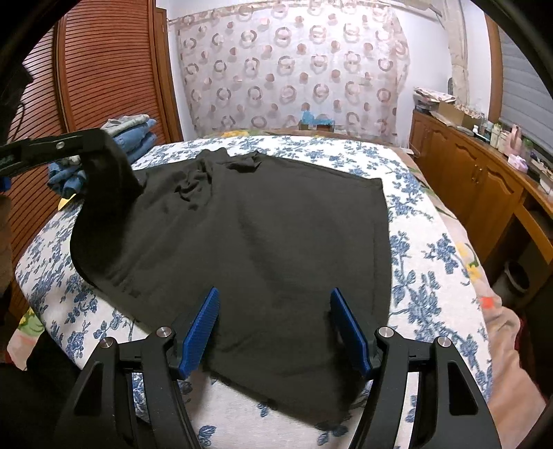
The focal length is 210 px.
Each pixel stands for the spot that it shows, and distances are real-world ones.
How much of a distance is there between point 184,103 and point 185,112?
94mm

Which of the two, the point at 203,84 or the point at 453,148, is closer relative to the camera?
the point at 453,148

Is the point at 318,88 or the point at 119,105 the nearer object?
the point at 119,105

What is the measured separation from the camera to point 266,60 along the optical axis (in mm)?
1456

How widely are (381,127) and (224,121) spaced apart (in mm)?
1487

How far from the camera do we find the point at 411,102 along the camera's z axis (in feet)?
4.874

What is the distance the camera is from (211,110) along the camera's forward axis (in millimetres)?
1774

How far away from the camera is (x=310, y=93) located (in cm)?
163.0

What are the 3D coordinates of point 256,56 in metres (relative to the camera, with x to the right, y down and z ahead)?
(-0.154, -1.545, 1.431)

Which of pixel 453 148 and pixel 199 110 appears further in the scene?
pixel 199 110

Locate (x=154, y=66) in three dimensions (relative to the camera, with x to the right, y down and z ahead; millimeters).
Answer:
(-738, -1039, 897)

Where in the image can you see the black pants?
(262,241)

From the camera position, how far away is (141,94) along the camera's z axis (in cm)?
90.4

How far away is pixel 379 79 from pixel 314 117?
0.745 metres

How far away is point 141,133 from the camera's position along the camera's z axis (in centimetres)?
36.8

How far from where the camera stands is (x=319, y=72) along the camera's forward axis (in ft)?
4.885

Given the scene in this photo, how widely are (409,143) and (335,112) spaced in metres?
0.783

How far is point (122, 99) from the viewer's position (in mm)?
764

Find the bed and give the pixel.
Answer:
(431, 248)
